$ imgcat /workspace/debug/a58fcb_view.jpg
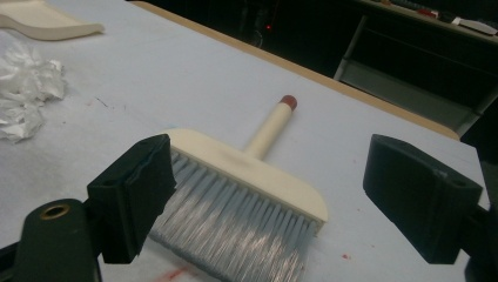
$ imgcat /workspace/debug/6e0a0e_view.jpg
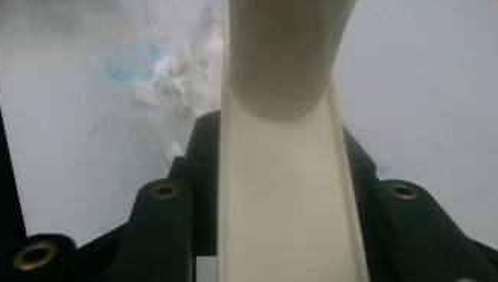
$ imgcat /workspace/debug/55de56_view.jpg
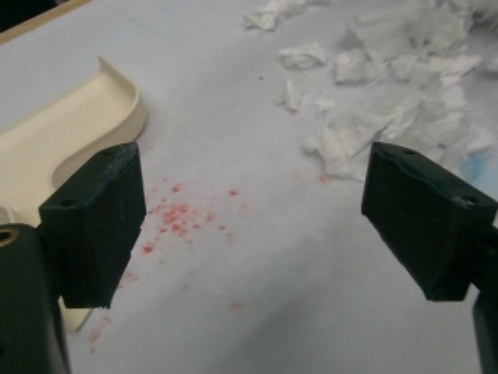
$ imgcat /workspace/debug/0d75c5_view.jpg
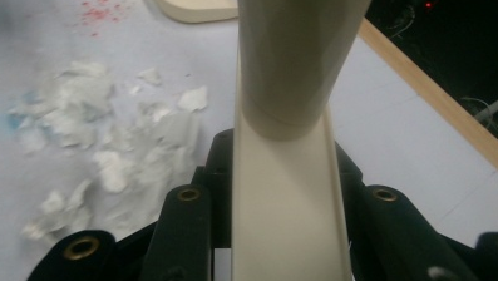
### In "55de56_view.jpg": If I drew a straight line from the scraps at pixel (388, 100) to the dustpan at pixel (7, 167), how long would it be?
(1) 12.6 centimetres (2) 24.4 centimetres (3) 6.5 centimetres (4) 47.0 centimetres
2

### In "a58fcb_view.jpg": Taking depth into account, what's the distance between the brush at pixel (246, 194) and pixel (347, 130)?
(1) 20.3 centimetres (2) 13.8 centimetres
1

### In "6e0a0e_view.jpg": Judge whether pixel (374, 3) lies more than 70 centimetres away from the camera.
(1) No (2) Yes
1

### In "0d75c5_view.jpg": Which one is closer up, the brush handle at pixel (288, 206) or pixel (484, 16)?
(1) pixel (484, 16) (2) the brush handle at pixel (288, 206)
2

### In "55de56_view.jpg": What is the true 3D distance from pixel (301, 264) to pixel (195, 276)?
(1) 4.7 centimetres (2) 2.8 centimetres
1

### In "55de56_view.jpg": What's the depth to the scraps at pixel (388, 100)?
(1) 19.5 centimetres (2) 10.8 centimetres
1

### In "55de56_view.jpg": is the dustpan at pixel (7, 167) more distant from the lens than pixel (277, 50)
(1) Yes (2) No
2

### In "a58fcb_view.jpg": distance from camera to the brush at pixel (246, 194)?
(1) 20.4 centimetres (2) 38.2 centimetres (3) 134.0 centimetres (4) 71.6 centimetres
1

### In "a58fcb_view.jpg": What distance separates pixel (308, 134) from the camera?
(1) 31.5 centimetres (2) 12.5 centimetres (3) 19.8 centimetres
1

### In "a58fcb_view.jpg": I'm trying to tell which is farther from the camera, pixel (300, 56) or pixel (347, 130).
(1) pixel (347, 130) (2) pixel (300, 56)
2

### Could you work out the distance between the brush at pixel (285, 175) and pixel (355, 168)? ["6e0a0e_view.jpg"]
1.9 centimetres

